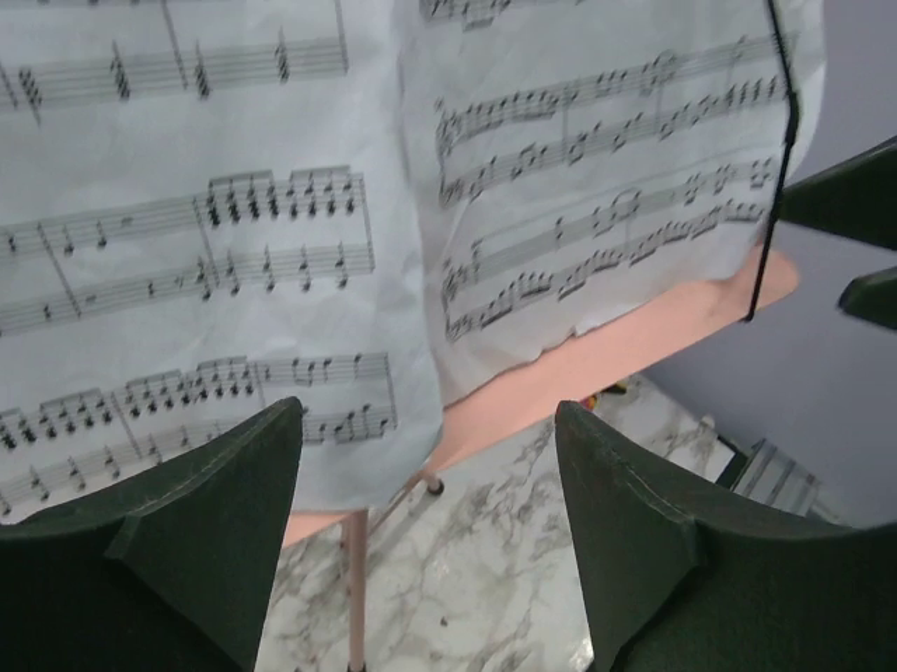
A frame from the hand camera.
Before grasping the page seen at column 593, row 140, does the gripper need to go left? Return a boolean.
false

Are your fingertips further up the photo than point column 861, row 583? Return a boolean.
true

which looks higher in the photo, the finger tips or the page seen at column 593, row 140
the page seen at column 593, row 140

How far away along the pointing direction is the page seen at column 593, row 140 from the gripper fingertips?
roughly 0.107 m

